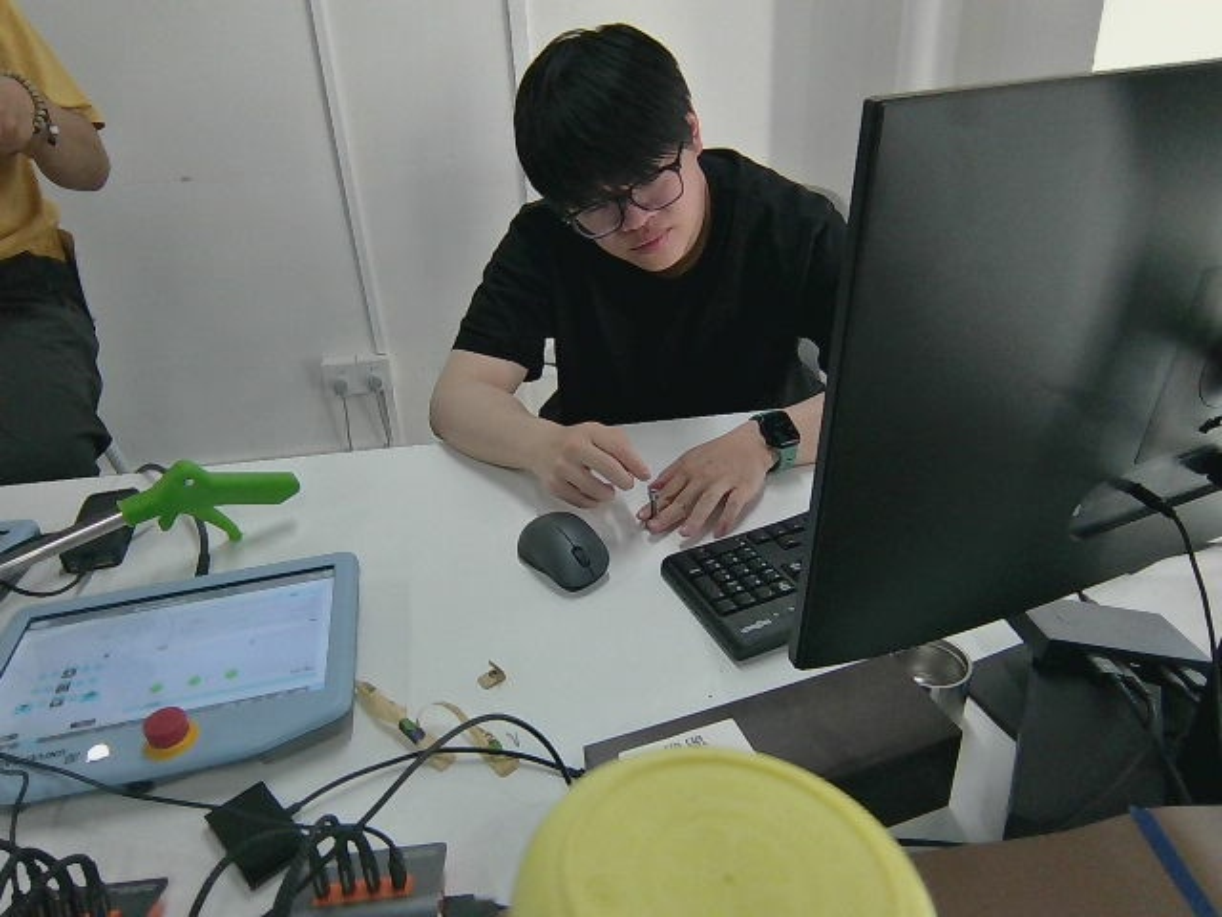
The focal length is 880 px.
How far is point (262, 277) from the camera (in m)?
2.148
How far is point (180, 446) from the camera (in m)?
2.339
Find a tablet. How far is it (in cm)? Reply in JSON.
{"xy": [155, 682], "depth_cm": 68.7}
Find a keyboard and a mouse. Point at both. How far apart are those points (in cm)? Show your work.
Keyboard: at (736, 581), depth: about 77.8 cm
Mouse: at (558, 543), depth: about 82.0 cm
Difference in the image plane: about 16.2 cm
Depth difference = 82.0 - 77.8 = 4.2 cm
Straight-line distance = sqrt(difference in the image plane^2 + depth difference^2) = sqrt(16.2^2 + 4.2^2) = 16.7 cm
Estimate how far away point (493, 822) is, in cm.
59.3
